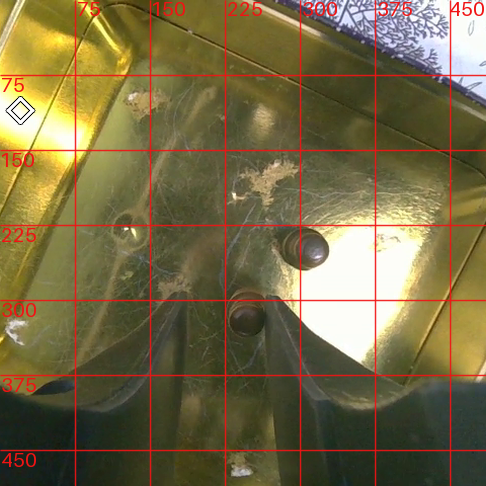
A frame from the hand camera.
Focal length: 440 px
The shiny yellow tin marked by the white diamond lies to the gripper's left.
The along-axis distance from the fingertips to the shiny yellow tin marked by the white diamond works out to 5 centimetres.
